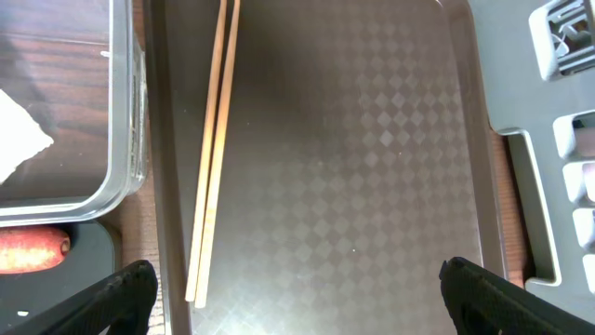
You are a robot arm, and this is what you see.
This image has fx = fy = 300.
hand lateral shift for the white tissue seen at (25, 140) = Left 17.5 cm
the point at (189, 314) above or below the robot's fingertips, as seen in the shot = Below
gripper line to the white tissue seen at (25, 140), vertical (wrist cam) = Up 0.4 cm
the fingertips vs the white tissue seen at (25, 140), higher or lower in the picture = Lower
